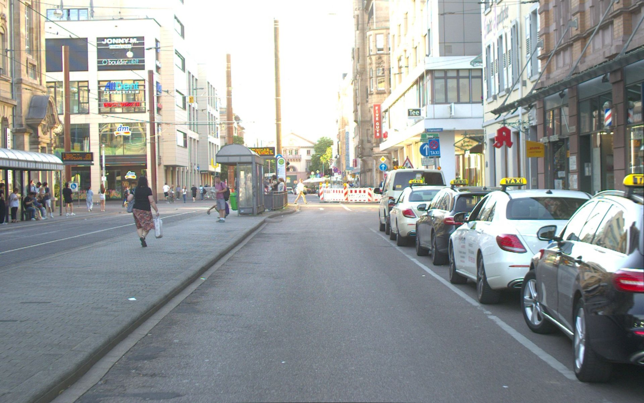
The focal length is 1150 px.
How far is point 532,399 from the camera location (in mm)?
8331

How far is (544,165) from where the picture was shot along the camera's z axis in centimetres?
3698

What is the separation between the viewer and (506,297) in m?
14.2

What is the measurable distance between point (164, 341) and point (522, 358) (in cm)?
356

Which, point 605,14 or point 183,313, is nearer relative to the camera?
point 183,313

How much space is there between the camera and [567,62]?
32826 millimetres

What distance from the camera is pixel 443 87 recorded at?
61453mm

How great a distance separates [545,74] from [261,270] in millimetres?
18648

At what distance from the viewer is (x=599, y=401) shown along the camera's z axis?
27.5ft

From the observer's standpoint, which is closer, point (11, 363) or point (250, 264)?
point (11, 363)

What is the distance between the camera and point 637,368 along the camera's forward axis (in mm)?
7904

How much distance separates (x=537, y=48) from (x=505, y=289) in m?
24.6

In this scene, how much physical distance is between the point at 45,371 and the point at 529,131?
1182 inches

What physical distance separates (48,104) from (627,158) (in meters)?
48.3

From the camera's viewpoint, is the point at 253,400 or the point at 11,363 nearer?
the point at 253,400

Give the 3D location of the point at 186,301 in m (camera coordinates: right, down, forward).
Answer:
(-1.75, 1.36, 15.11)

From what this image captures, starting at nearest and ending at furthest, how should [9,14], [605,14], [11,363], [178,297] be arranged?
[11,363]
[178,297]
[605,14]
[9,14]

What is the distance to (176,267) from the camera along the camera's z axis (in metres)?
19.3

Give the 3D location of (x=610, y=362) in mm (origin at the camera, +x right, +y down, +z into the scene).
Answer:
(2085, 1176, 8231)

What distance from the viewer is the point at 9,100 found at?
203 ft

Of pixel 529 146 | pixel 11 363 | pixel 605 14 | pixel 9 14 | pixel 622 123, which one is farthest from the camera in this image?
pixel 9 14

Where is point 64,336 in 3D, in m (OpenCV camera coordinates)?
(-2.36, 1.27, 10.61)

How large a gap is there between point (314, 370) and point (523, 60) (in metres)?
31.6
